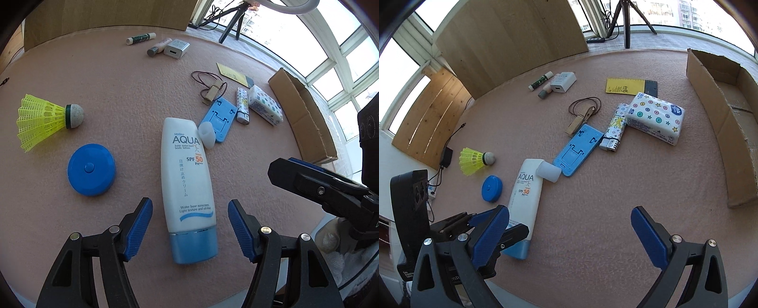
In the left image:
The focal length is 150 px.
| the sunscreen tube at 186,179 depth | 0.12 m |
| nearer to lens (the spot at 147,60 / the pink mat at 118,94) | the pink mat at 118,94 |
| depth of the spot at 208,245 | 0.11 m |
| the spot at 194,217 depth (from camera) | 0.11 m |
